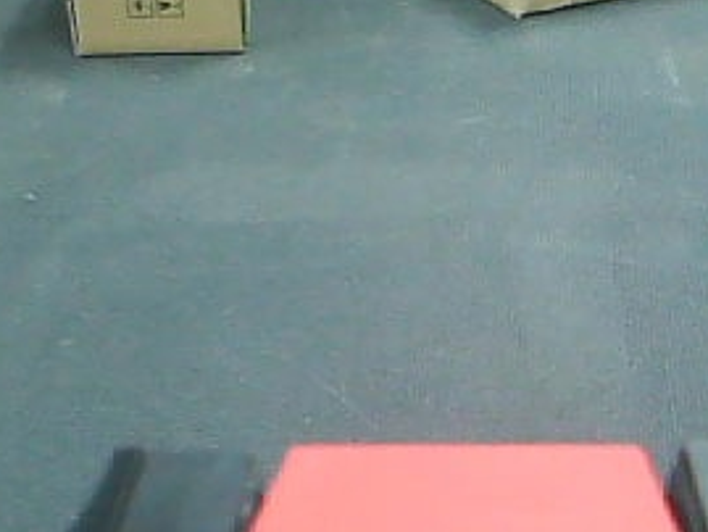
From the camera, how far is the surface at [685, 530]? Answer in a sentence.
It's about 0.098 m away.
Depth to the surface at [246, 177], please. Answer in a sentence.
I'd say 0.735 m.
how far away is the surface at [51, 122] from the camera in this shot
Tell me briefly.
About 0.799 m.
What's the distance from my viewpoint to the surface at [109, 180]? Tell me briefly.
0.736 m.
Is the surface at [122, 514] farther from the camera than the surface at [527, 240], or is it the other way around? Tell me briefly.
The surface at [527, 240], I'd say.
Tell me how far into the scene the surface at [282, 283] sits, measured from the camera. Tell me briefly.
Approximately 0.639 m.
